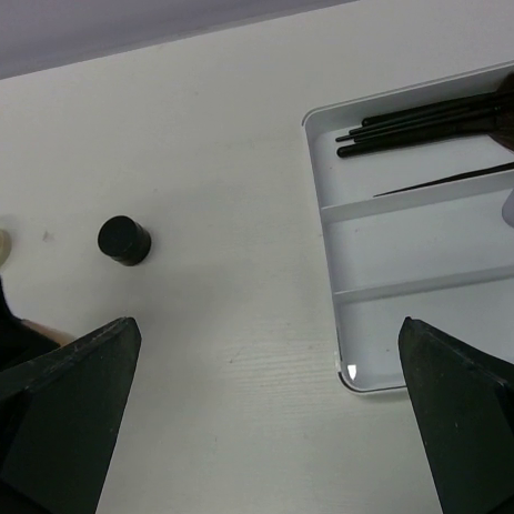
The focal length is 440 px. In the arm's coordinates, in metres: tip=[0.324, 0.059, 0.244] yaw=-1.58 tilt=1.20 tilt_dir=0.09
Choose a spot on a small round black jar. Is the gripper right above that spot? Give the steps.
Small round black jar: pixel (123, 240)
Going straight down, the gripper lands at: (338, 381)
Error right in the picture ≈ -0.202 m
Error up in the picture ≈ 0.137 m
Picture right, in the arm's axes = (cos(yaw), sin(yaw)) = (cos(-1.58), sin(-1.58)) = (-0.009, -1.000)
Picture up, in the arm's axes = (-sin(yaw), cos(yaw)) = (1.000, -0.009)
Move = error right × picture right + error up × picture up = -0.202 × (-0.009, -1.000) + 0.137 × (1.000, -0.009) = (0.139, 0.201) m
New position = tip + move = (0.324, 0.059) + (0.139, 0.201) = (0.463, 0.260) m
Distance to move = √(0.139² + 0.201²) = 0.244 m
Lined up (within 0.02 m)? 0.244 ≥ 0.02, so no
